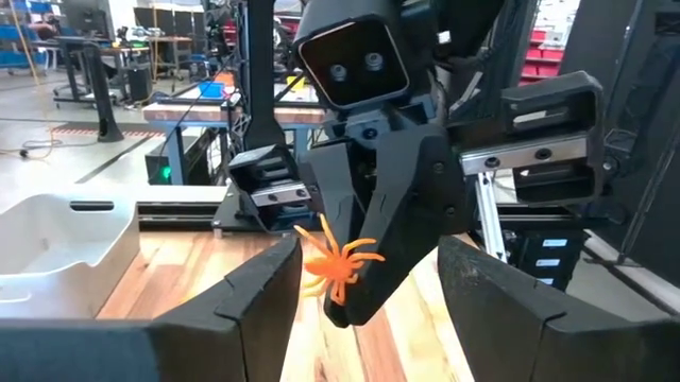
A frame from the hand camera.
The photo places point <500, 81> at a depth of 0.50 m.
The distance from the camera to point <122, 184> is 2.87 m.
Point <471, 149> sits 0.16 m from the camera.
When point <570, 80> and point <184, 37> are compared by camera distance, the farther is point <184, 37>.
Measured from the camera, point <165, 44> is 4.66 m away.
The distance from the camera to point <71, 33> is 4.23 m.
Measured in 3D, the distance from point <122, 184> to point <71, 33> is 2.79 m.
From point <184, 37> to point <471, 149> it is 5.47 m.
